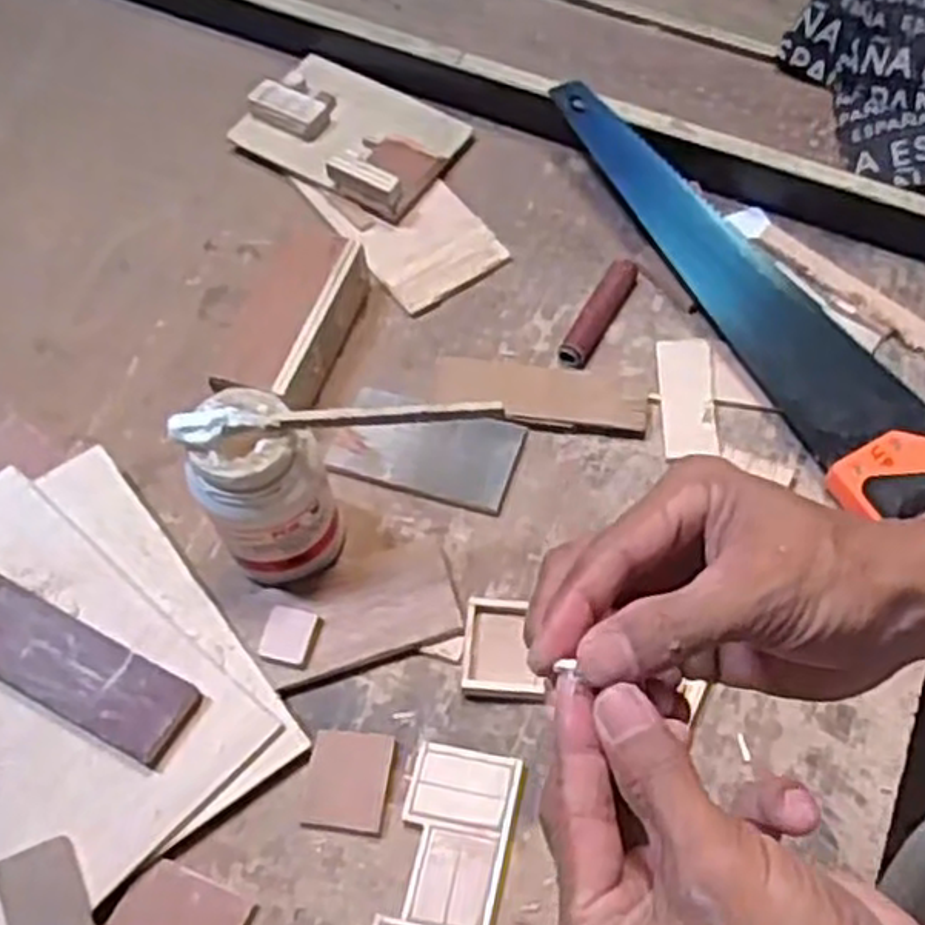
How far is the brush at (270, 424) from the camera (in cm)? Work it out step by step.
Edge pixels: (167, 435), (499, 404)
Physical span parallel to the image plane ≈ 19.3 cm
Span in the image = sqrt((499 - 167)^2 + (435 - 404)^2) = 333 px
Focal length ≈ 1030 px
Distance from the camera = focal length * physical span / span in the image = 1030 * 19.3 / 333 = 59.7 cm
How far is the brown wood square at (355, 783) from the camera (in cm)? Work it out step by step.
Edge pixels: (356, 730), (341, 834)
Physical span parallel to the image plane ≈ 6.5 cm
Span in the image = sqrt((356 - 341)^2 + (834 - 730)^2) = 105 px
Distance from the camera = focal length * physical span / span in the image = 1030 * 6.5 / 105 = 63.8 cm
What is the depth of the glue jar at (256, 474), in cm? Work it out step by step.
Edge pixels: (222, 390), (297, 584)
Physical span parallel to the image plane ≈ 13.1 cm
Span in the image = sqrt((297 - 222)^2 + (584 - 390)^2) = 208 px
Distance from the camera = focal length * physical span / span in the image = 1030 * 13.1 / 208 = 64.9 cm
